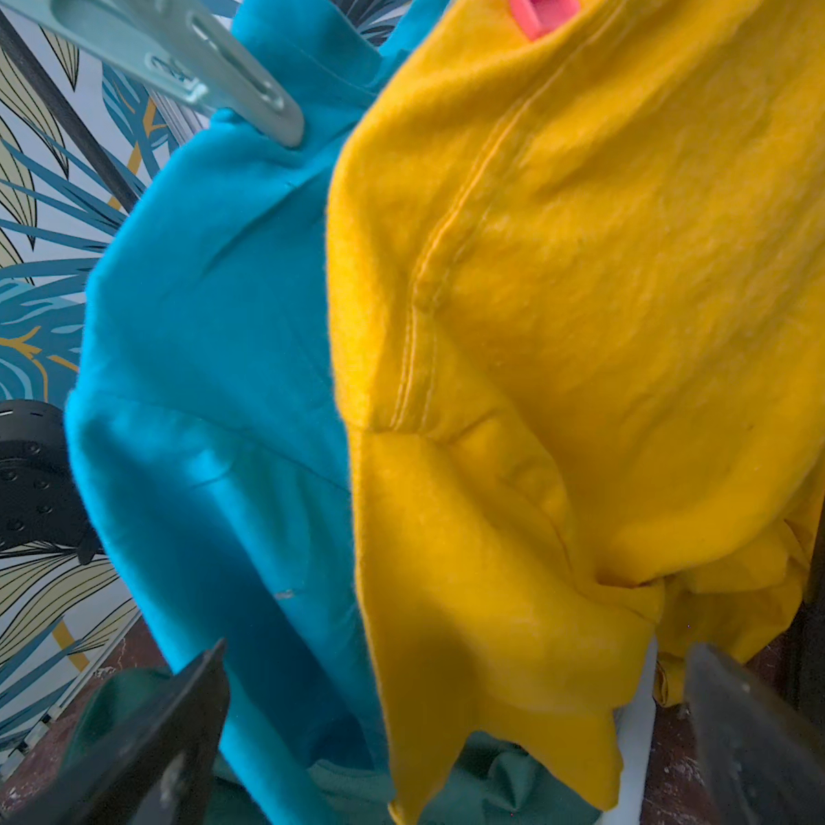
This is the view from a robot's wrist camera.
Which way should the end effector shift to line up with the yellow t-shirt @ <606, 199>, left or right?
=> right
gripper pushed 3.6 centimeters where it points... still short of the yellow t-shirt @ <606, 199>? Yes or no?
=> yes
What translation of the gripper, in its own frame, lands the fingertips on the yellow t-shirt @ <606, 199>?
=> right: 4.0 centimeters, up: 7.9 centimeters and forward: 7.5 centimeters
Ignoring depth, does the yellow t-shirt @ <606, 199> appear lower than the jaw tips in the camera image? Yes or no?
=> no
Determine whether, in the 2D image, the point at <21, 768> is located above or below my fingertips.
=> below
